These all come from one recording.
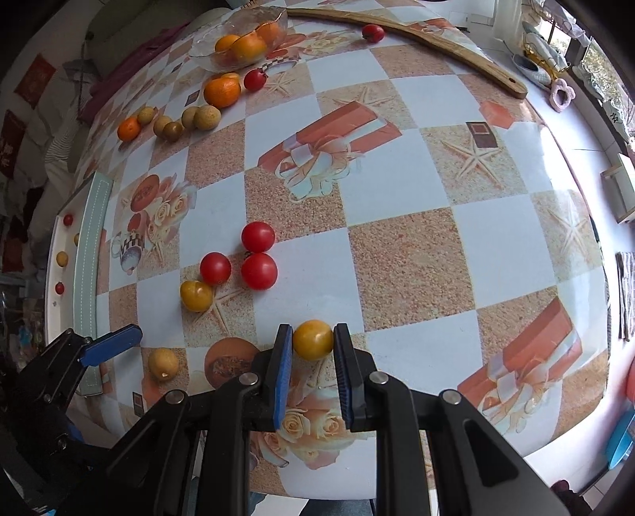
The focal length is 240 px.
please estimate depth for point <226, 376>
14.7 centimeters.
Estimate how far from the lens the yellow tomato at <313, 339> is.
11.6 centimeters.
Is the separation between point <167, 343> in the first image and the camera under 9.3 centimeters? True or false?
False.
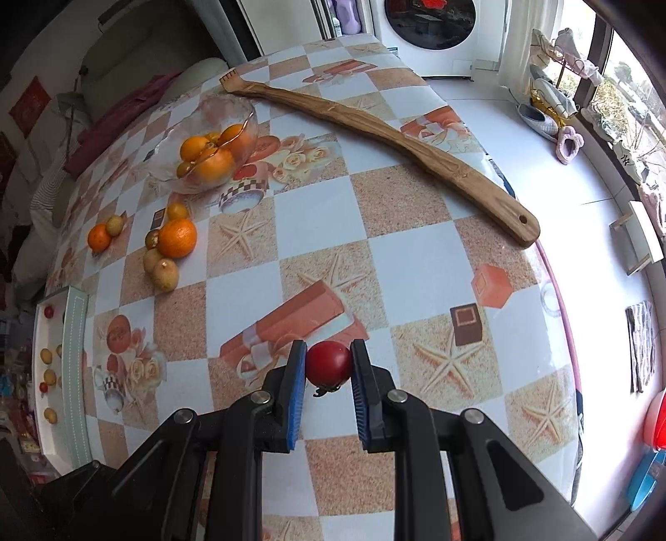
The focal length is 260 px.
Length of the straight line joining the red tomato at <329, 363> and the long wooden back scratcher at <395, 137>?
18.9 centimeters.
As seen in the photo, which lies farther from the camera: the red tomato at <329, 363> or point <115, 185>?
Point <115, 185>.
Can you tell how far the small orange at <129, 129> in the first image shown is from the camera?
22.2 centimeters.
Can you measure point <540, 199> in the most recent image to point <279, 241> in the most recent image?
103.5 centimeters.
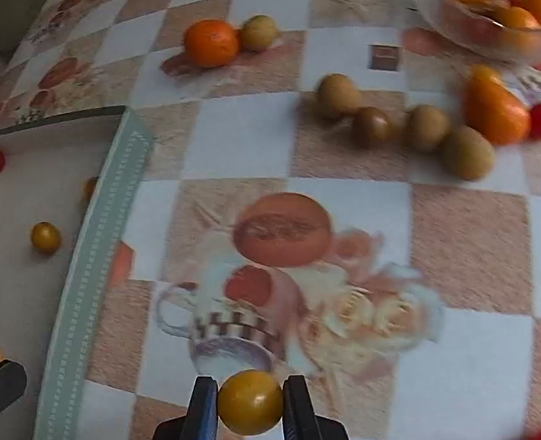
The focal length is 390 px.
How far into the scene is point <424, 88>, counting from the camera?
21.4 centimeters.
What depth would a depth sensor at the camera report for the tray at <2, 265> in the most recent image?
24.7 centimeters.
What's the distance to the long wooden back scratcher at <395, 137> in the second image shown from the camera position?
18.9 centimeters.
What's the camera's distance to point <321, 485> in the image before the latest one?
12.8 centimeters.
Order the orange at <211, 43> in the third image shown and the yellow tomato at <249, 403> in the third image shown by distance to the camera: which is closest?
The yellow tomato.
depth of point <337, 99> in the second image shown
23.7 centimeters.
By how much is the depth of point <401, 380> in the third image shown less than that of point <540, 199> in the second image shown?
53.4 centimeters.
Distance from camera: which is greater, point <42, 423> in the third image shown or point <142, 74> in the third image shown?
Point <142, 74> in the third image shown.
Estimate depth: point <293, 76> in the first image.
17.7 centimeters.
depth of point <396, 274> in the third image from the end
13.0 centimeters.
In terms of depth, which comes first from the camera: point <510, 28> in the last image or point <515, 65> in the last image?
Point <510, 28> in the last image.
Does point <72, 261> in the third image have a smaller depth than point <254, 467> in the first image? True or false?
False.
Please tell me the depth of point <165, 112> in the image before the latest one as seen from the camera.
33.0 centimeters.
